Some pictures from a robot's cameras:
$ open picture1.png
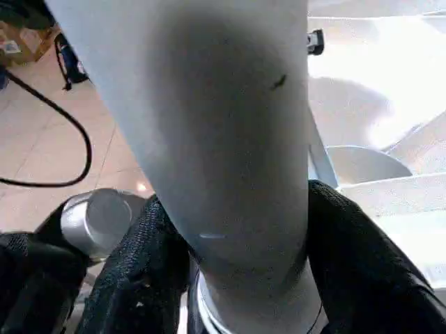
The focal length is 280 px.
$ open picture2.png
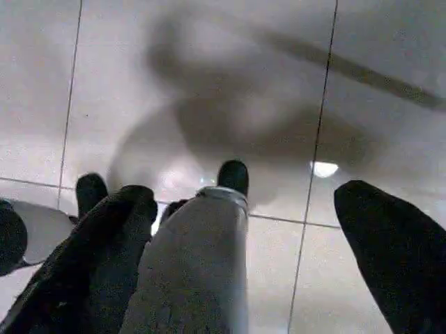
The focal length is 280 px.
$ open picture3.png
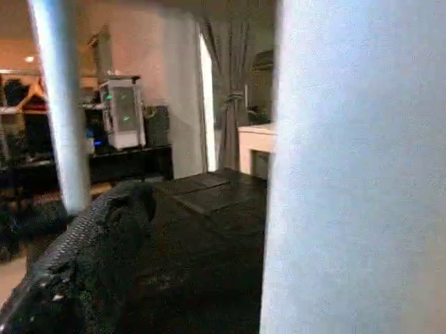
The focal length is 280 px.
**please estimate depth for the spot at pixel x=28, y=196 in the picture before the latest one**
The camera is 47.6 cm from the spot at pixel x=28, y=196 in the picture before the latest one.

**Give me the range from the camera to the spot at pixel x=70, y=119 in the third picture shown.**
34.1 cm or so.

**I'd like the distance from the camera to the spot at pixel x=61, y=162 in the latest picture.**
Estimated at 35.0 cm.

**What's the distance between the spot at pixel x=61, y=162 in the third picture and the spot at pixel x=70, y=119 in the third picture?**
Looks like 5.7 cm.

